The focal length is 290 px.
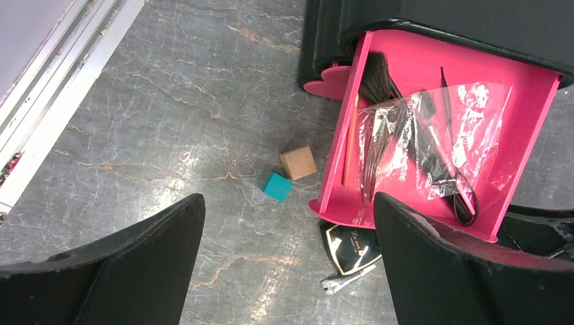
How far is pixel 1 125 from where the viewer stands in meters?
0.302

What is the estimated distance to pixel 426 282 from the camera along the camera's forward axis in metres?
0.091

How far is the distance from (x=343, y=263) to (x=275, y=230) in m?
0.088

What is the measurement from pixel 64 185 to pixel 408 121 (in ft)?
1.084

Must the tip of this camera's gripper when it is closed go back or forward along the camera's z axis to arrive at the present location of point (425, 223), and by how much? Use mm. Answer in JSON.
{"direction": "back", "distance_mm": 49}

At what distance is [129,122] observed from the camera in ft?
1.001

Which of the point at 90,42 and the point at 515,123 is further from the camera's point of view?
the point at 90,42

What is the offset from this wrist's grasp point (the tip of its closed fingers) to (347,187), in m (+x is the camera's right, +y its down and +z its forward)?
(0.050, 0.003, 0.103)

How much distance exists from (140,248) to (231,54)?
0.287m

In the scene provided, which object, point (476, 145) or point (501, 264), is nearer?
point (501, 264)

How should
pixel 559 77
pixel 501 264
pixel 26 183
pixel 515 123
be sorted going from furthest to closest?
pixel 26 183 > pixel 515 123 > pixel 559 77 > pixel 501 264

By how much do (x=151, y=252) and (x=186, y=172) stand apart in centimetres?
23.7

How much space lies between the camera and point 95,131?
297mm

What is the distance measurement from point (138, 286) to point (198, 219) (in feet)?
0.183

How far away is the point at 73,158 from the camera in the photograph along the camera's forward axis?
11.52 inches

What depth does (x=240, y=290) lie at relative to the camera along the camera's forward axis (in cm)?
33.2

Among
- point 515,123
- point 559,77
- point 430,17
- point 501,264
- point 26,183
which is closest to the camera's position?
point 501,264

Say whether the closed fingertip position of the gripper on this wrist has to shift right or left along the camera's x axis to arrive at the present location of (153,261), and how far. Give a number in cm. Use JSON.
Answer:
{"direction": "left", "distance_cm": 4.2}

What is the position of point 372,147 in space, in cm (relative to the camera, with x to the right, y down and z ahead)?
(6.5, -1.2, 23.4)

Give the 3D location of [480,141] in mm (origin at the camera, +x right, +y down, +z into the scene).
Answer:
(168, -19, 257)

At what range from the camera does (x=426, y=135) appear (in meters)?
0.243

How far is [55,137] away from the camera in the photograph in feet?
0.953

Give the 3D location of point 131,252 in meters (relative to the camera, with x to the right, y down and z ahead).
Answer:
(-0.045, 0.025, 0.081)

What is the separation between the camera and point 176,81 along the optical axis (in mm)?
316

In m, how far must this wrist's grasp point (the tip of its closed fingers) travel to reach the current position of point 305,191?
0.203

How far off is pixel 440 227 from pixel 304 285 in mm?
285

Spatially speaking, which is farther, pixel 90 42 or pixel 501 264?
pixel 90 42
